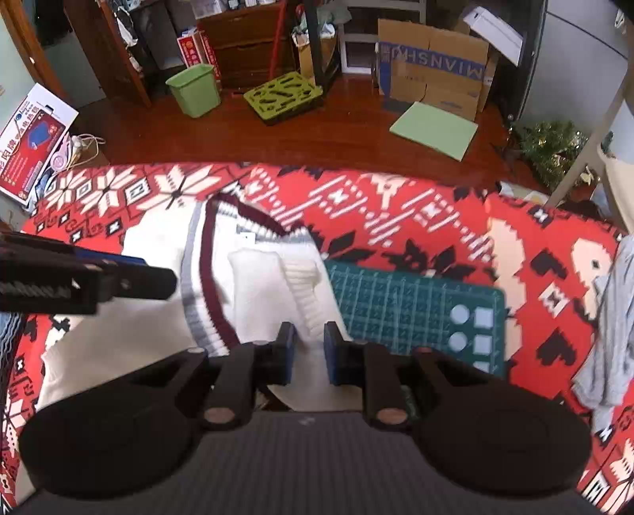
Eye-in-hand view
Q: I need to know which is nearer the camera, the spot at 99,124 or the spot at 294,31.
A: spot at 294,31
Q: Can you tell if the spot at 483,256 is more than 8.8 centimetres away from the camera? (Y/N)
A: Y
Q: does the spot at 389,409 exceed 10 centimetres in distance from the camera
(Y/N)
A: N
